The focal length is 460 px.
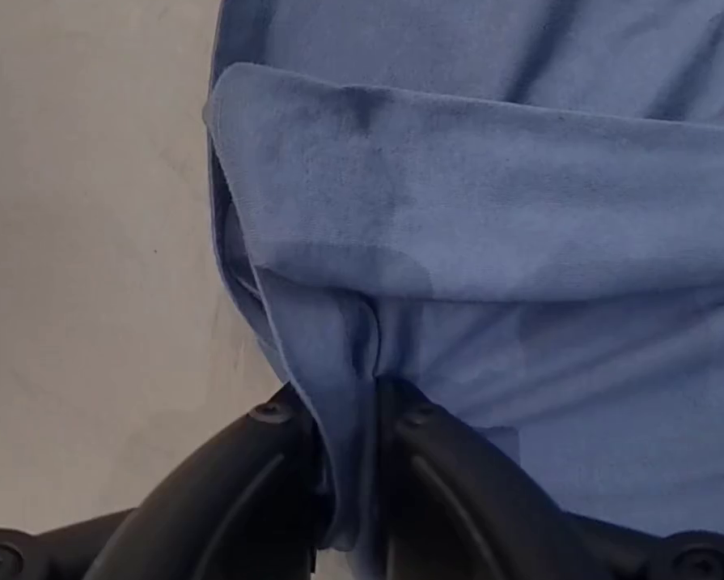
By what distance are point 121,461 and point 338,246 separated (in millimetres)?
83

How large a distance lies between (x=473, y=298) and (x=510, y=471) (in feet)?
0.16

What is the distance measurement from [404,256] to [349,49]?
2.96 inches

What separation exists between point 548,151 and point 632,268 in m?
0.04

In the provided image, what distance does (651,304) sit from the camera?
0.12m

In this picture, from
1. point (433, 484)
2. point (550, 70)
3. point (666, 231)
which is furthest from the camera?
point (550, 70)

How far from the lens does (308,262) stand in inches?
4.37

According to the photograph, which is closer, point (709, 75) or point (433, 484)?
point (433, 484)

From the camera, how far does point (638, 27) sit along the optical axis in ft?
0.45

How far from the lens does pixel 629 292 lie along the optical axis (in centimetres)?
11.6

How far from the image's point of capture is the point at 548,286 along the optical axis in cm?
11.3

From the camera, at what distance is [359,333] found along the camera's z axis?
114 mm

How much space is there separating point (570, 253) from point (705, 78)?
10.4cm

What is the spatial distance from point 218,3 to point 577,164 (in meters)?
0.14

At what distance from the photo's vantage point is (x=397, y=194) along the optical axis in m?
0.12

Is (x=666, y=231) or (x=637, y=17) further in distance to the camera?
(x=637, y=17)

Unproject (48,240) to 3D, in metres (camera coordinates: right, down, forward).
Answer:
(-0.101, -0.011, 0.125)

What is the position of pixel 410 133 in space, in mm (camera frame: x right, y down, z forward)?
(14, -42, 120)

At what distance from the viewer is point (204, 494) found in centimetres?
7.0

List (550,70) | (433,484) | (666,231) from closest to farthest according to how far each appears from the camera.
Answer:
(433,484)
(666,231)
(550,70)

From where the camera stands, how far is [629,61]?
13.4 cm

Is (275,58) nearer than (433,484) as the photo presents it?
No

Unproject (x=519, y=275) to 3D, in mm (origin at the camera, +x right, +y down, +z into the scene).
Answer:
(40, -3, 113)
